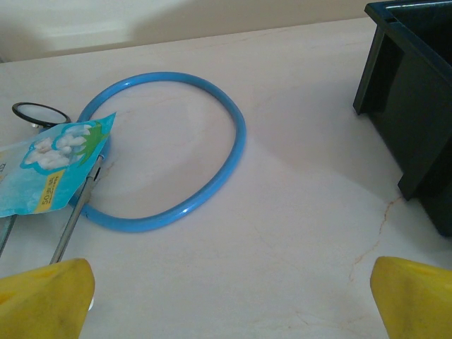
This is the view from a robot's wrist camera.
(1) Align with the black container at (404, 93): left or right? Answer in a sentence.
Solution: For alignment with the black container at (404, 93), the direction of travel is right.
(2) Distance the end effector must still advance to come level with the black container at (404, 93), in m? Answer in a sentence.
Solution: Looking down the gripper's axis, the fingertips are behind the black container at (404, 93) by 0.115 m.
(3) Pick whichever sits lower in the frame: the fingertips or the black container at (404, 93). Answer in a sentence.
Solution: The fingertips are lower in the frame.
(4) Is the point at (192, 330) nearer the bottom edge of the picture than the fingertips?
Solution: Yes.
